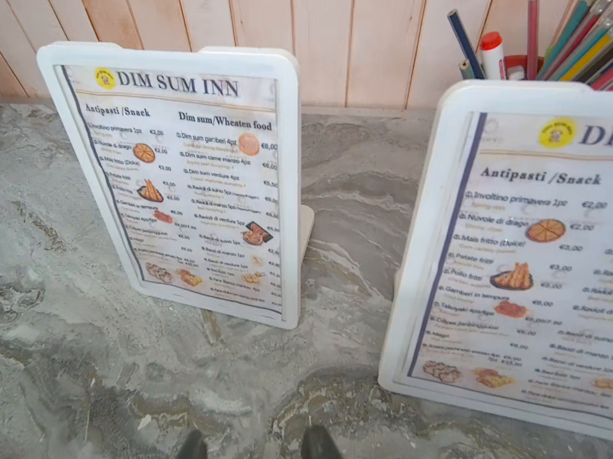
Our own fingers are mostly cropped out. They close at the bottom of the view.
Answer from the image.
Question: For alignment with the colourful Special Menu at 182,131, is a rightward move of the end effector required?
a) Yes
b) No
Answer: b

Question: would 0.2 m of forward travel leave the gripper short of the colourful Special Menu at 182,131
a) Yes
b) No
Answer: b

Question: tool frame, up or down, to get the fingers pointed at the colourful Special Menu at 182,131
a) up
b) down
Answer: a

